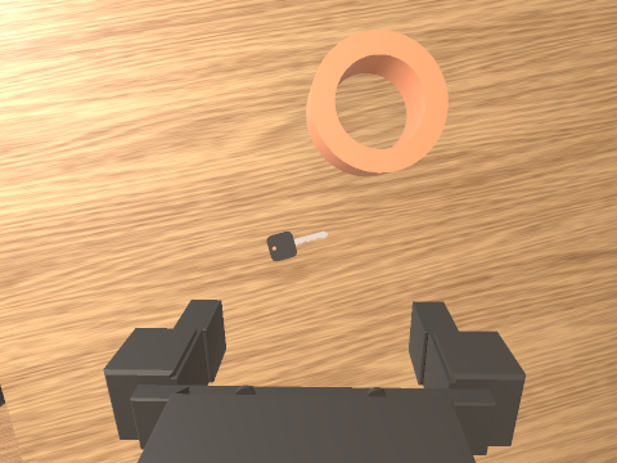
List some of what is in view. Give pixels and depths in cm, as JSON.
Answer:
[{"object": "key", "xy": [288, 243], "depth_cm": 37.7}]

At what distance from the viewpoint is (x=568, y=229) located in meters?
0.405

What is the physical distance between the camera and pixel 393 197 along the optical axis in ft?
1.268

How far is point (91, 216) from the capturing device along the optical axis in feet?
1.192

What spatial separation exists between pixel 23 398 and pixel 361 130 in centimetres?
38.7

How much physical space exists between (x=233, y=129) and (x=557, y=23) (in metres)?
0.328

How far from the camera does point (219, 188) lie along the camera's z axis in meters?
0.371

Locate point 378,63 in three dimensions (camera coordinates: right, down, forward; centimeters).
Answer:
(6.1, -14.5, 35.0)

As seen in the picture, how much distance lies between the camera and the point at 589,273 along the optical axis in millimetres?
410

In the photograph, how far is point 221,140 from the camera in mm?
369

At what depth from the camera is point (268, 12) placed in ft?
1.198

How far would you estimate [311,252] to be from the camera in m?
0.383

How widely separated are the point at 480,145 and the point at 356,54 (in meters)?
0.154

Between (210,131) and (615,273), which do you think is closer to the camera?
(210,131)

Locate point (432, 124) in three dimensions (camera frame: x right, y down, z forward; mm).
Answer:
(103, -89, 336)

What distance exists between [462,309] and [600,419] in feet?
0.652
